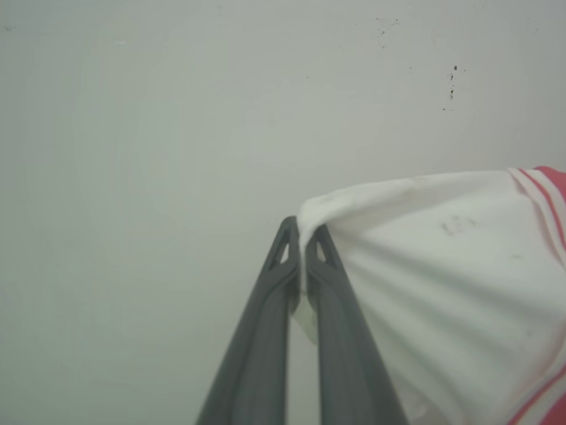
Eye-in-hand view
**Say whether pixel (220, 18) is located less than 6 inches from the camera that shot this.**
nope

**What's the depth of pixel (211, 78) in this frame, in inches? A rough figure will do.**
About 13 inches from the camera.

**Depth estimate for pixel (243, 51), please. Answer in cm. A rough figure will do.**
It's roughly 34 centimetres from the lens.

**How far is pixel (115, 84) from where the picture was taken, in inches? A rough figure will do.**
The depth is 14 inches.

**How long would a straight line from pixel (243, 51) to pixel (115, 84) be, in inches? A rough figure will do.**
About 6 inches, straight-line.

